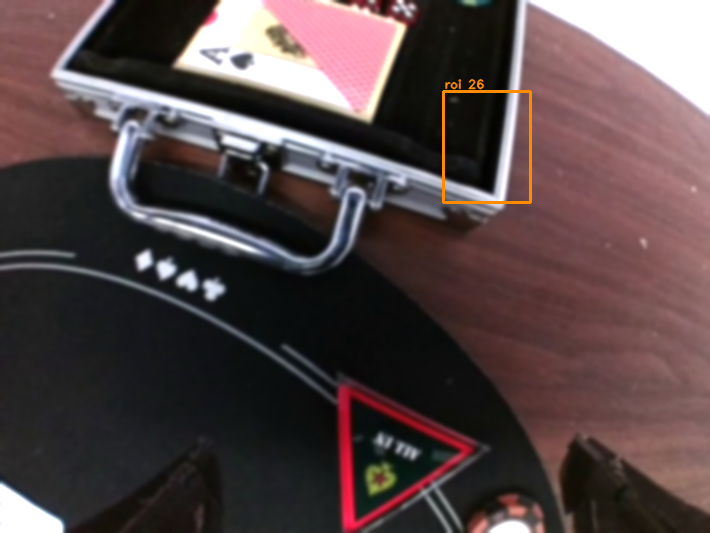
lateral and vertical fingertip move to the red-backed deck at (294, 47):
Left 4.4 centimetres, then up 10.6 centimetres
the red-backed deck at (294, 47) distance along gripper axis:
11.9 centimetres
